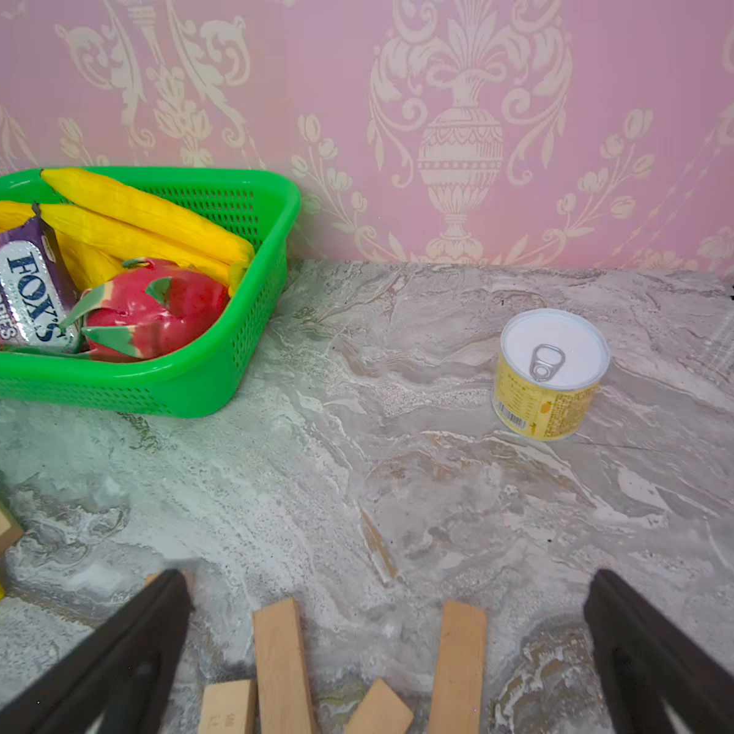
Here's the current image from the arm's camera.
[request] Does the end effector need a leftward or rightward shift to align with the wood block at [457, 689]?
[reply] Right.
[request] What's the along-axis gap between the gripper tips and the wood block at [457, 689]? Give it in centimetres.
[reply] Approx. 5.7 cm.
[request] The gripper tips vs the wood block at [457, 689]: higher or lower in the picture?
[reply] Higher.
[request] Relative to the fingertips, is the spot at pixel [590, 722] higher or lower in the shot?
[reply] Lower.
